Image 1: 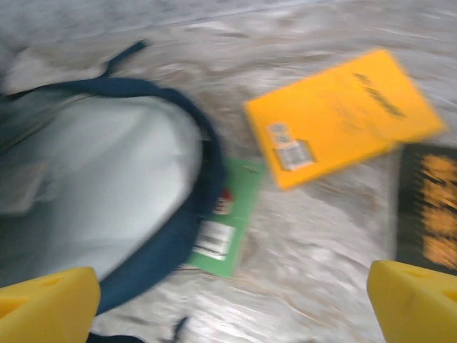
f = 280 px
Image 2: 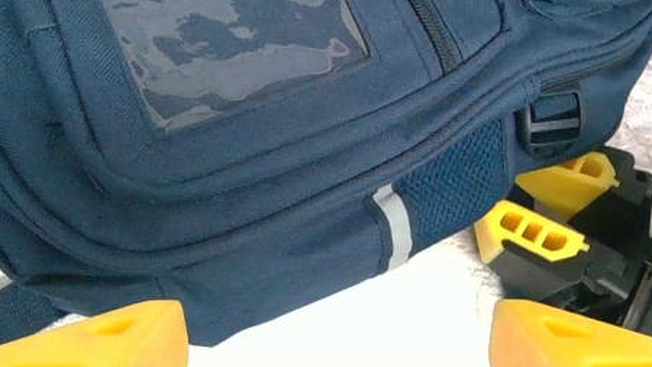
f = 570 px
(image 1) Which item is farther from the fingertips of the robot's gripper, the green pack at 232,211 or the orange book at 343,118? orange book
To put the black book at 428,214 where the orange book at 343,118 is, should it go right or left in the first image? left
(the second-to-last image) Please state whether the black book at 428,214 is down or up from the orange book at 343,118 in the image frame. down
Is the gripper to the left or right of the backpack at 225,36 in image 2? right
